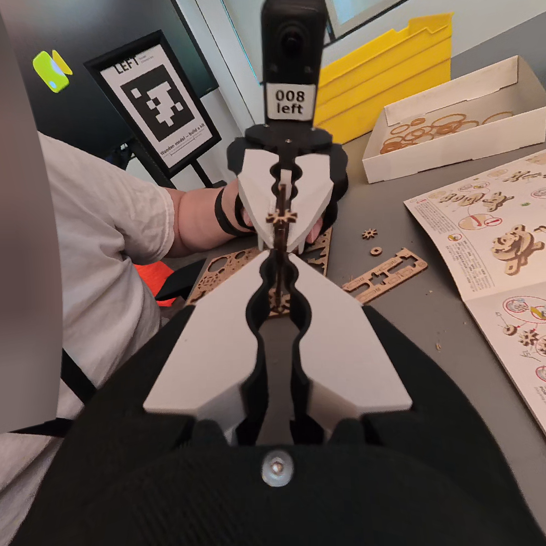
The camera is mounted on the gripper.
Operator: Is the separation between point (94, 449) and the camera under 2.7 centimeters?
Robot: No
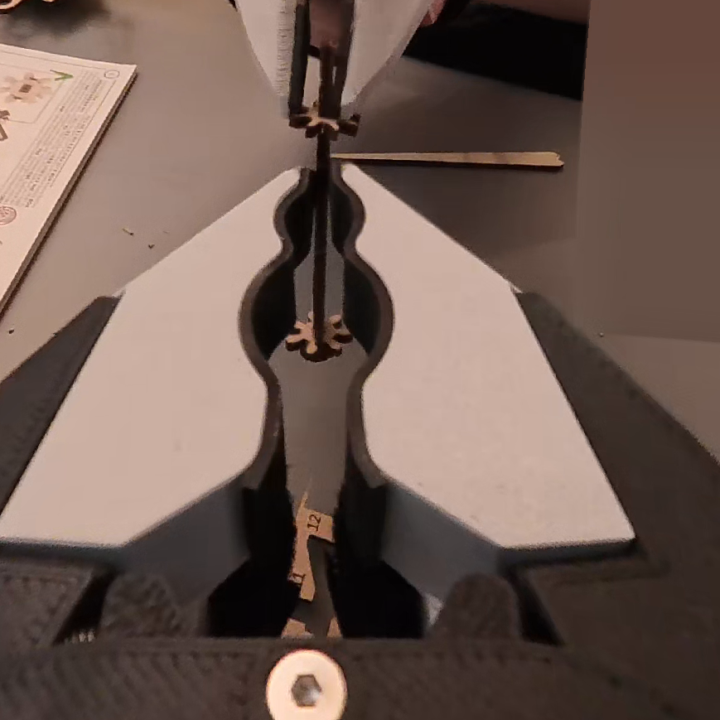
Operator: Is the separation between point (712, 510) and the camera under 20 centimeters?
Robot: Yes
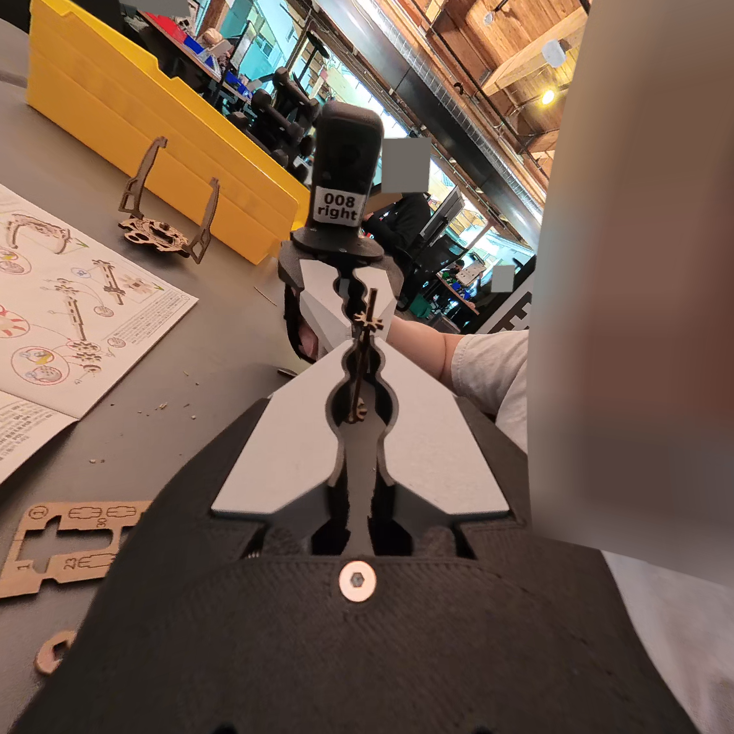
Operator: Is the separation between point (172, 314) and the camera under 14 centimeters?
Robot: No
